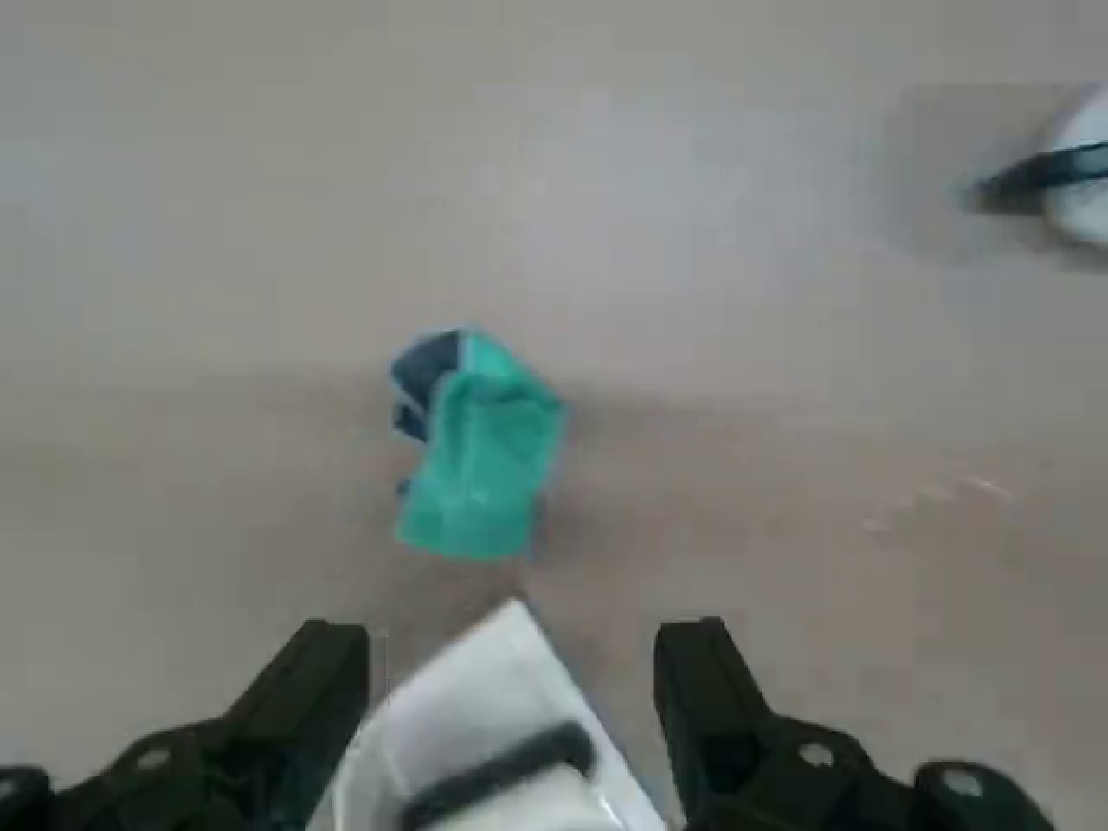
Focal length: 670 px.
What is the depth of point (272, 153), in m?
0.388
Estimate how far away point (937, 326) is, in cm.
39.2
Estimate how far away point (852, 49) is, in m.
0.364
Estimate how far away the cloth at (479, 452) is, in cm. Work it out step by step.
Actual size ≈ 13.6 cm
Edges: (475, 330), (484, 559)
Size in pixels = √((484 − 475)² + (559 − 330)²) = 229 px
Depth = focal length × actual size ÷ size in pixels = 670 × 13.6 ÷ 229 = 39.8 cm
